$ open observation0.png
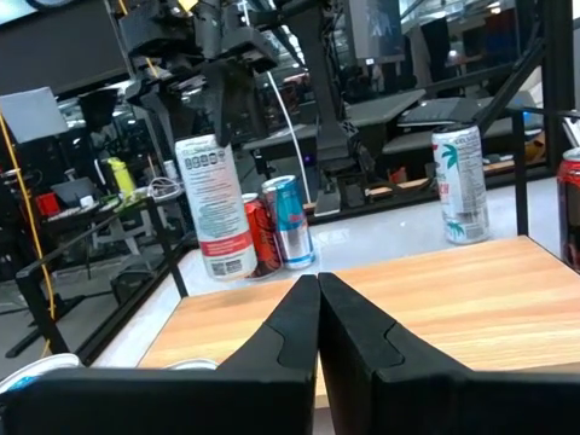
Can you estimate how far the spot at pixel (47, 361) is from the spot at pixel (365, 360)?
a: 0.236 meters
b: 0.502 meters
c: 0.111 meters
a
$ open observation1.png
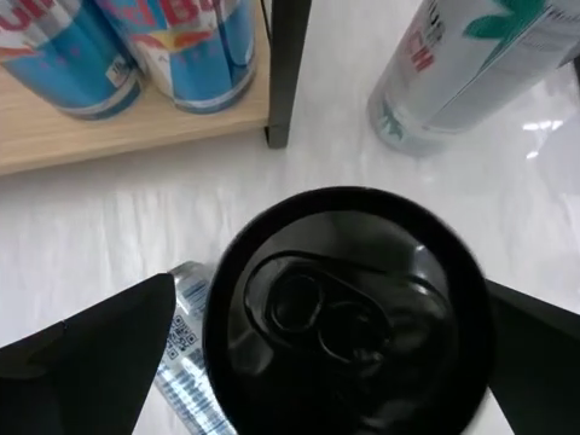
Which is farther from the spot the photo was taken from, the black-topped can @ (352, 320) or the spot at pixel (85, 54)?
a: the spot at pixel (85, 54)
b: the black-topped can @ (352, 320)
a
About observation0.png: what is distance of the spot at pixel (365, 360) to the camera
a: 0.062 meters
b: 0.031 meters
a
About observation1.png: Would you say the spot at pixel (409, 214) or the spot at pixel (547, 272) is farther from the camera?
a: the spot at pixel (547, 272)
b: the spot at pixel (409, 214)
a
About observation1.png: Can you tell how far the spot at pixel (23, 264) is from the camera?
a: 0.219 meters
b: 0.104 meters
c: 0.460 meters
a
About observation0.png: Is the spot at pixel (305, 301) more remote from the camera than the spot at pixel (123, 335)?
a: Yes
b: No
b
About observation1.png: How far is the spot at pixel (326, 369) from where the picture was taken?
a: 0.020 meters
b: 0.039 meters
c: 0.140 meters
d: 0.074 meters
d
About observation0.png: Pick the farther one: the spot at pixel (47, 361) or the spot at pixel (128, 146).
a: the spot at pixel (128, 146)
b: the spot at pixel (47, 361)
a
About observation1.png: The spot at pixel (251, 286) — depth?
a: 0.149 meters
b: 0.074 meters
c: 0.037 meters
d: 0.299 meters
b
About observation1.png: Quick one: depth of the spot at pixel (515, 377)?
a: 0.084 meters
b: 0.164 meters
a
